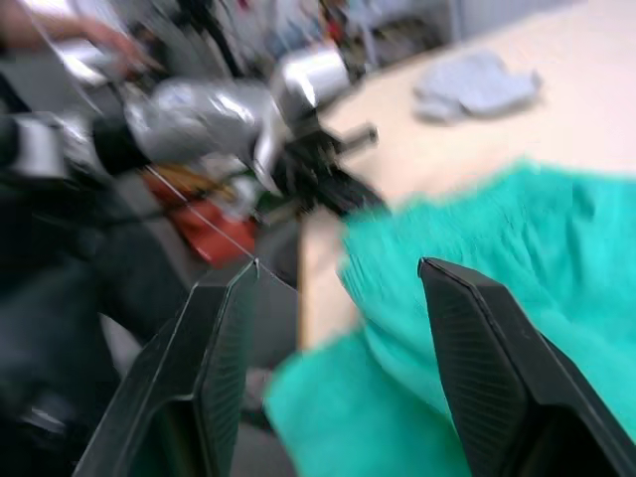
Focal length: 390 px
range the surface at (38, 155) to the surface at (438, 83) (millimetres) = 447
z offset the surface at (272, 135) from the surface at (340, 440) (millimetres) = 142
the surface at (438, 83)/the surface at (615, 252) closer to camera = surface at (615, 252)
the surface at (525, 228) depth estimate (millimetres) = 199
